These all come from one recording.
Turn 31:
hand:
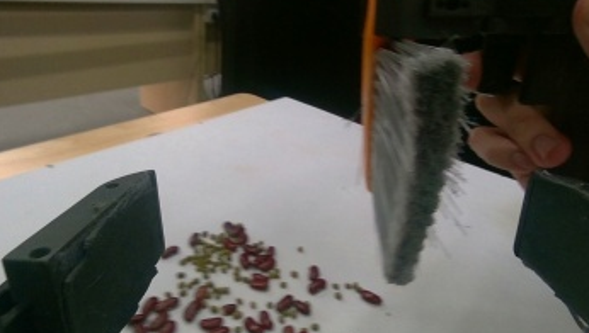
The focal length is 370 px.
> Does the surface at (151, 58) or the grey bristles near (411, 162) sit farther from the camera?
surface at (151, 58)
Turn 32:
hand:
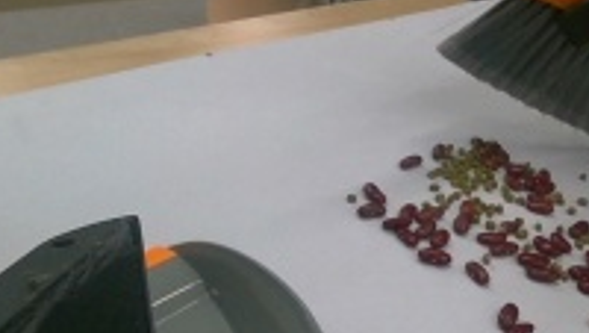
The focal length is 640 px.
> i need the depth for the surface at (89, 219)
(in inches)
12.4
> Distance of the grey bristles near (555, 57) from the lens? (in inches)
14.7
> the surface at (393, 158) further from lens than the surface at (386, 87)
No.
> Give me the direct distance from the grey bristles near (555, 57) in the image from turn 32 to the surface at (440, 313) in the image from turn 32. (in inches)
7.6
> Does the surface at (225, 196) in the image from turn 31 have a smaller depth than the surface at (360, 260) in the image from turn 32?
No.
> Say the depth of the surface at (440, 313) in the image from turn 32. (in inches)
10.4
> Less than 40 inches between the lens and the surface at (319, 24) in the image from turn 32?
Yes.
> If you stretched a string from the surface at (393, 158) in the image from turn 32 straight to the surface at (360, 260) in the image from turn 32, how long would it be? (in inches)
4.1
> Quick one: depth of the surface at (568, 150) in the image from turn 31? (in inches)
6.7
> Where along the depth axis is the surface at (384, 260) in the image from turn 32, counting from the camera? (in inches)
11.6
